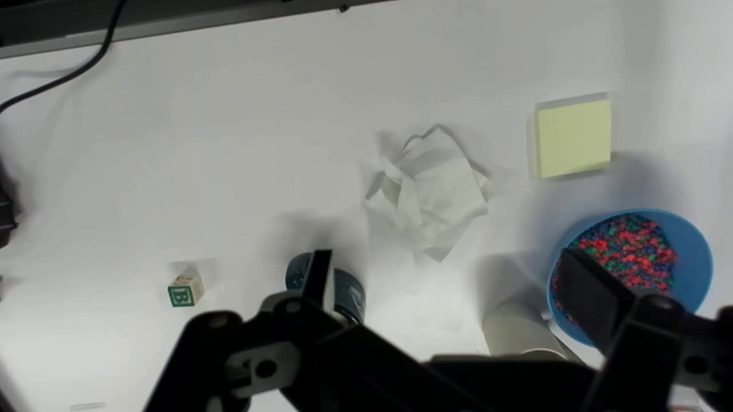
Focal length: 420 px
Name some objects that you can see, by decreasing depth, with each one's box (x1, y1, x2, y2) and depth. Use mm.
- wooden letter block: [168, 268, 204, 307], 540 mm
- crumpled white paper: [366, 128, 490, 262], 510 mm
- white cup: [482, 302, 567, 359], 505 mm
- blue bowl: [546, 209, 713, 346], 487 mm
- yellow sticky note pad: [535, 93, 611, 177], 480 mm

